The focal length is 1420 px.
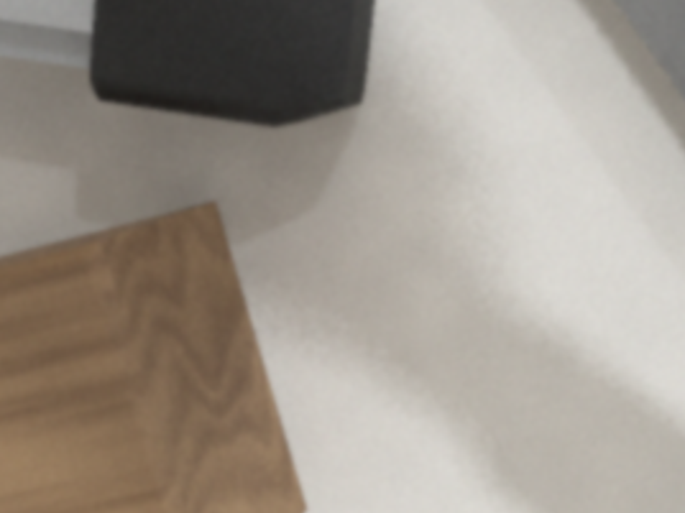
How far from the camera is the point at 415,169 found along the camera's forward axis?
0.140 m

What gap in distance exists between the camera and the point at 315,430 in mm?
146

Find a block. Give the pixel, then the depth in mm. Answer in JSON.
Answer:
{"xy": [31, 453], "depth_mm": 116}

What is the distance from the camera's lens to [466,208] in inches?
5.47

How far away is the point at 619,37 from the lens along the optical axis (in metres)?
0.134

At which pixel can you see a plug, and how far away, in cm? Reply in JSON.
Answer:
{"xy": [169, 11], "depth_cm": 12.8}

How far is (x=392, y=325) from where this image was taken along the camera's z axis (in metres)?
0.142

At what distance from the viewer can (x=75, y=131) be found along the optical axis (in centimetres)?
14.6

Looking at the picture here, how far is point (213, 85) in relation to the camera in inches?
5.05

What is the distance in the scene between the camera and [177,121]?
0.144 metres
